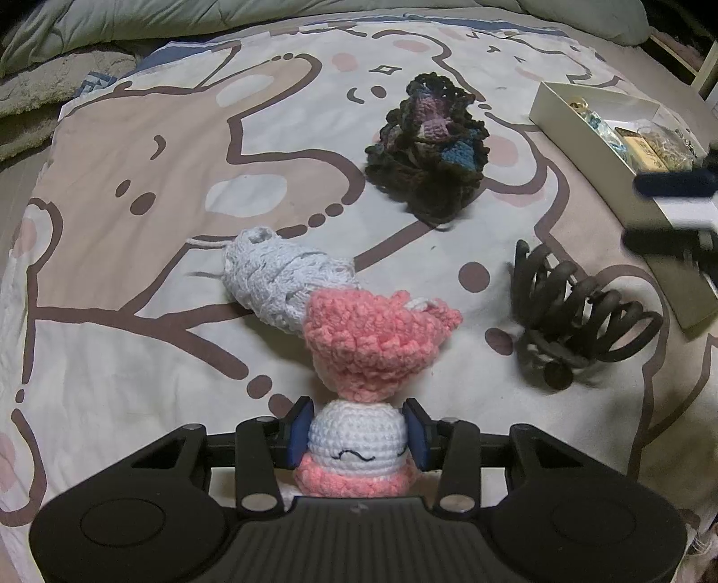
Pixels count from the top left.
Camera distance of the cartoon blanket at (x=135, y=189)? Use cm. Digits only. 23
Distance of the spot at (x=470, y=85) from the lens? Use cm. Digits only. 29
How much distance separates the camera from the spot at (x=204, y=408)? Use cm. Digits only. 17
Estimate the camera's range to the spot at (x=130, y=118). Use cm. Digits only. 26
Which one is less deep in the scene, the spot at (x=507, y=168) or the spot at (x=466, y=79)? spot at (x=507, y=168)
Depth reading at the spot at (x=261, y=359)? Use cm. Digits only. 18
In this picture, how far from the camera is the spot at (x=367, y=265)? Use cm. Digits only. 20
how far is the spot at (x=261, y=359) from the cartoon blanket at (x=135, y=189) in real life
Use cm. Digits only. 21
